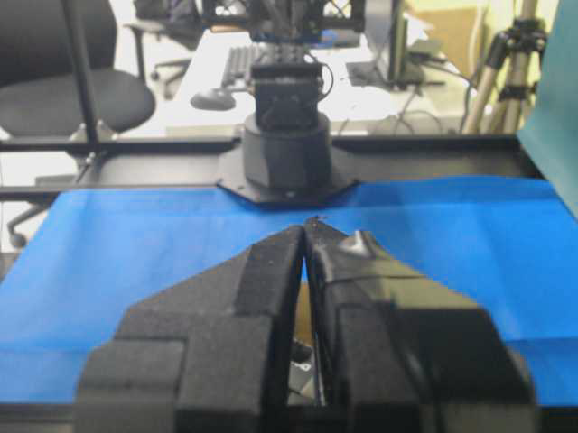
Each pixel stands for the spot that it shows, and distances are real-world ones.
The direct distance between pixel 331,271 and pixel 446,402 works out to 39 mm.
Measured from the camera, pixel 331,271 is 112 mm away.
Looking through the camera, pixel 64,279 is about 654 mm away.
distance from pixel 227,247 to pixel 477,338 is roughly 631 mm
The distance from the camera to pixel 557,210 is 768 mm.
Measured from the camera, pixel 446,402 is 78 mm away.
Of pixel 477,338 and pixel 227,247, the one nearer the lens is pixel 477,338.
